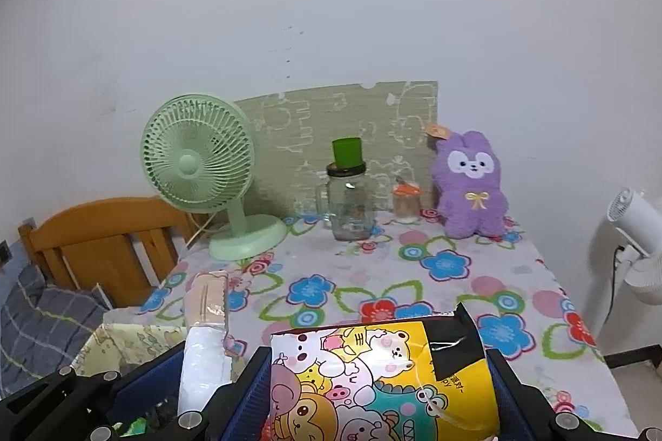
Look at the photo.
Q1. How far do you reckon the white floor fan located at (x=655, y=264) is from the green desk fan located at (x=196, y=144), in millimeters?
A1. Somewhere around 928 millimeters.

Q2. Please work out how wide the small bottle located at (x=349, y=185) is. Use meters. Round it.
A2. 0.08 meters, roughly.

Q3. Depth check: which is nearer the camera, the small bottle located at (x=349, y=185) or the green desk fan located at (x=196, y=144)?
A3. The green desk fan, I think.

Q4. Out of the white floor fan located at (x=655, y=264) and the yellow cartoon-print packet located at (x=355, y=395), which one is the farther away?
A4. The farther one is the white floor fan.

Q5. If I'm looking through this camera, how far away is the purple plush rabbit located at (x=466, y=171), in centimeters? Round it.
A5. It's 59 centimeters away.

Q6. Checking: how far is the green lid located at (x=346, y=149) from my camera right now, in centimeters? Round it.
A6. Roughly 54 centimeters.

